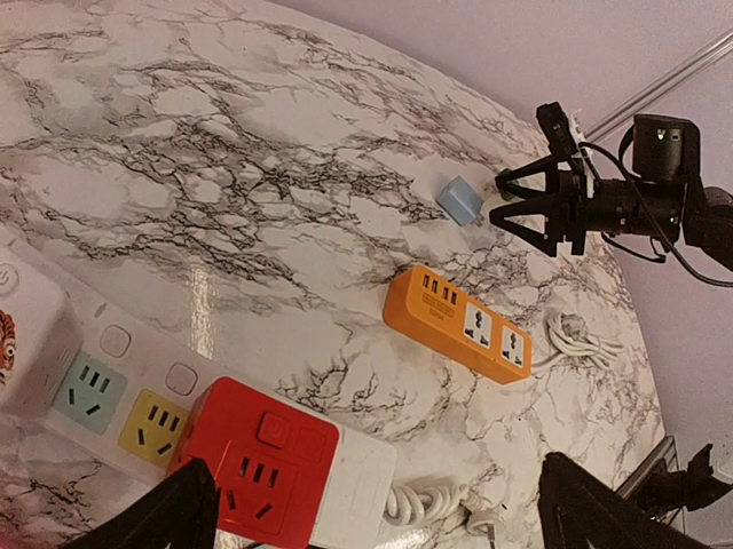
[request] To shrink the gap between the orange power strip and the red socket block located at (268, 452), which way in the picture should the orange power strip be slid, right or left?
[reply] Left
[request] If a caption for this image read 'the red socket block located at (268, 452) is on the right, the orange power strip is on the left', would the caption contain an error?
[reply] Yes
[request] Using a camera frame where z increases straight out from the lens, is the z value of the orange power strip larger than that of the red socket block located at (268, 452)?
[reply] Yes
